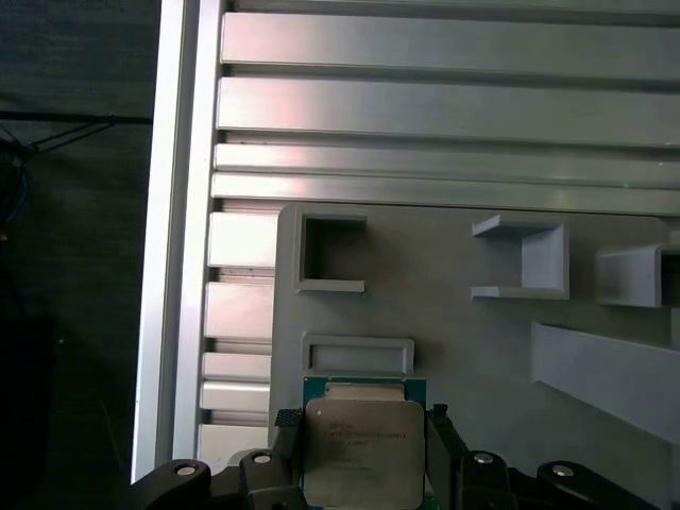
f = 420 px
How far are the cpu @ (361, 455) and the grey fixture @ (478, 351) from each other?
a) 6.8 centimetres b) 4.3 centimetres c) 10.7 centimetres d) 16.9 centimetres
c
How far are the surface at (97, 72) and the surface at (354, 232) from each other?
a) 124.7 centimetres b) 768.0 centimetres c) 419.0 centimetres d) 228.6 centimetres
a
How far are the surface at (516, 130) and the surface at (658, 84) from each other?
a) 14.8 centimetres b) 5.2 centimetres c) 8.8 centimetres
c
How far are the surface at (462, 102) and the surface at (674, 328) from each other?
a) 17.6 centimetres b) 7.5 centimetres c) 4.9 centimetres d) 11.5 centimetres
a
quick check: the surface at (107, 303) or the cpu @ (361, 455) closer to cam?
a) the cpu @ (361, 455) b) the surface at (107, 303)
a
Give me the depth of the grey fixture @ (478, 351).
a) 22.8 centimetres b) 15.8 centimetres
a
